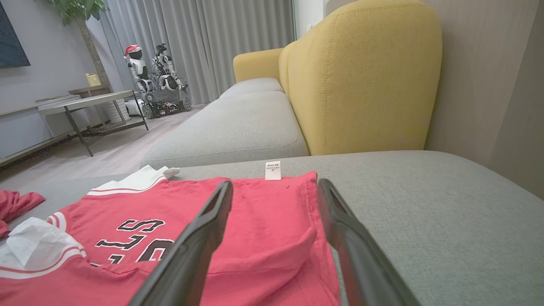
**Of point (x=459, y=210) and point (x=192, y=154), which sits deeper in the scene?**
point (x=192, y=154)

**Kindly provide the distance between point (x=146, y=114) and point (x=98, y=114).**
~0.62 m

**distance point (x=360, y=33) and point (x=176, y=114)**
~3.13 m

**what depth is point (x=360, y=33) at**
~0.46 m

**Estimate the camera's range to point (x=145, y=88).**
~3.23 m

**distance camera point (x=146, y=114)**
~3.07 m

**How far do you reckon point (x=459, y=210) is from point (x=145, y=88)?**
~3.93 m

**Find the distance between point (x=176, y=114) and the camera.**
~3.08 m

